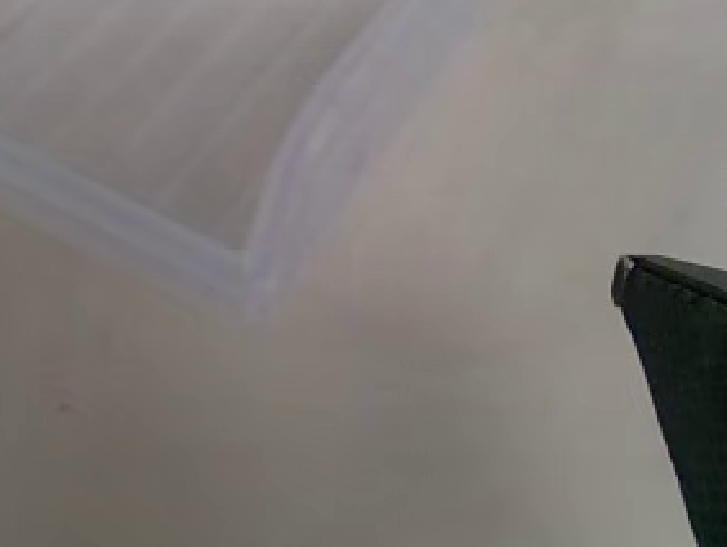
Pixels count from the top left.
Estimate depth: the point at (462,9).

22.1 centimeters.

Need the closer of the point at (702,514) and the point at (11,47) to the camera.

The point at (702,514).

Find the real distance, not the image one, between the point at (473,76) and the point at (11,47).

9.7 centimeters.

distance from camera to the point at (661,135)?

20.1 centimeters.

